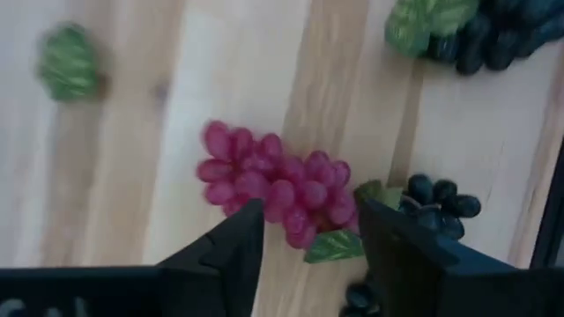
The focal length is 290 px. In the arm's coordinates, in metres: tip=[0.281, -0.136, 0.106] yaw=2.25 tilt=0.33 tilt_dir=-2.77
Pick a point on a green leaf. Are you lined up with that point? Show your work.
Green leaf: at (337, 245)
Where the gripper would land: (291, 189)
Gap right in the image ~ 0.030 m
Gap up in the image ~ -0.037 m
Image right, in the arm's axes = (cos(yaw), sin(yaw)) = (cos(2.25), sin(2.25)) = (-0.628, 0.778)
Image up, in the arm's axes = (-sin(yaw), cos(yaw)) = (-0.778, -0.628)
Move = gap right * image right + gap up * image up = 0.030 * (-0.628, 0.778) + (-0.037) * (-0.778, -0.628) = (0.010, 0.047) m
Goal = tip + move = (0.281, -0.136) + (0.010, 0.047) = (0.291, -0.089) m
Distance to move = sqrt(0.010**2 + 0.047**2) = 0.048 m
Lined up (within 0.02 m)? 0.048 >= 0.02, so no
